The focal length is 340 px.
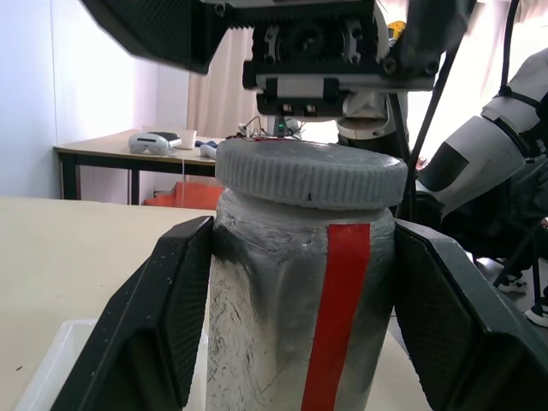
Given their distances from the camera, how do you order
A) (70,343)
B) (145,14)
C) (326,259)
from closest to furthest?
(326,259), (145,14), (70,343)

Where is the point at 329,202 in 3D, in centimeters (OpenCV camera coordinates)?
(1.2, -0.1, 7.1)

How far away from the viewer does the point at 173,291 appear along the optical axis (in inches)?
2.55

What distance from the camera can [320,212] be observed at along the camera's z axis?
0.074 m

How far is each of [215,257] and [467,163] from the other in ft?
0.963

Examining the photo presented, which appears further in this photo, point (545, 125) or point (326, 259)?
point (545, 125)

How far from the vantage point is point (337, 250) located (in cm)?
7.3

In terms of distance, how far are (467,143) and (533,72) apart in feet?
0.257

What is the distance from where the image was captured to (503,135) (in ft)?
0.972

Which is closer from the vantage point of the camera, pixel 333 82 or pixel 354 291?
pixel 354 291

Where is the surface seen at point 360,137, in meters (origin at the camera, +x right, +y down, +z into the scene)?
(0.065, -0.053, 0.255)

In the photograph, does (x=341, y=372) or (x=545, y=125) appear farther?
(x=545, y=125)

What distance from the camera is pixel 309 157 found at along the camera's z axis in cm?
7.5

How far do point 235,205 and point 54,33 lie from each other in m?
1.164

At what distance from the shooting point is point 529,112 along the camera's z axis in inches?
11.33

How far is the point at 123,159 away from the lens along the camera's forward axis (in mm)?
989

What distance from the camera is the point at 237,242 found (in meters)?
0.081

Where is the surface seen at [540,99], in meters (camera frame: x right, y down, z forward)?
(0.228, -0.092, 0.283)

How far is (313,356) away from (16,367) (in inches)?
9.67

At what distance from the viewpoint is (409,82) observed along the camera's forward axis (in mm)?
125

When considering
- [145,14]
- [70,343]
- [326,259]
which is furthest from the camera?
[70,343]

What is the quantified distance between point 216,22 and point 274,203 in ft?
0.286

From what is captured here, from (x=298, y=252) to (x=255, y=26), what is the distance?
102 mm
